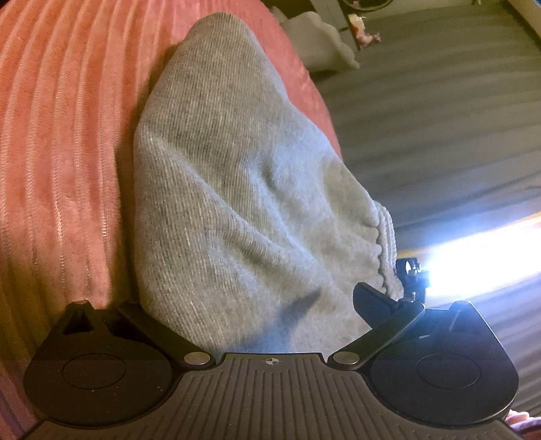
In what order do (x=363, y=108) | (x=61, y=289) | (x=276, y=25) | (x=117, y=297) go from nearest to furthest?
(x=61, y=289) → (x=117, y=297) → (x=276, y=25) → (x=363, y=108)

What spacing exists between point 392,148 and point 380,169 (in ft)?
0.52

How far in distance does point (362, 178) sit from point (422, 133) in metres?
0.50

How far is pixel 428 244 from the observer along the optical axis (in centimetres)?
120.4

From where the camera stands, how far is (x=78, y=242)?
0.08 m

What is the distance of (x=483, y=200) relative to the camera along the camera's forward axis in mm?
1065

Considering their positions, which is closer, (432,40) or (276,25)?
(276,25)

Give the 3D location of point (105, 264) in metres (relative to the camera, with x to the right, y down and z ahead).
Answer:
(-0.076, 0.020, 0.096)

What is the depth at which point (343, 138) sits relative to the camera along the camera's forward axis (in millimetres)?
1502

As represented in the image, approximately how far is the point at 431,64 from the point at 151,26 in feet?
6.31

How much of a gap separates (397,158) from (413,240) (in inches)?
19.36

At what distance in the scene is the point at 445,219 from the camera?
3.840 ft

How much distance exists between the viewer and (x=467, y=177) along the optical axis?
3.672 ft

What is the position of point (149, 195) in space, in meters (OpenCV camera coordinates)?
(-0.050, -0.011, 0.093)

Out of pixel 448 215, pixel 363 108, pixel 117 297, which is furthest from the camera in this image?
pixel 363 108

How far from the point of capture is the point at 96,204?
9.5cm

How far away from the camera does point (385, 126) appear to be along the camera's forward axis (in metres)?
1.38

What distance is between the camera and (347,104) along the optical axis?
1514mm

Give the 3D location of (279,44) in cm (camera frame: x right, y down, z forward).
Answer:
(1.5, -31.6, 36.8)

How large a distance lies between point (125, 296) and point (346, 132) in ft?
5.30

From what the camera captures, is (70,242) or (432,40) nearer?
(70,242)

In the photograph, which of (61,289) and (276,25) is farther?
(276,25)

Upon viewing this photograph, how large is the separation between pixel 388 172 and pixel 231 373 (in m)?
1.51
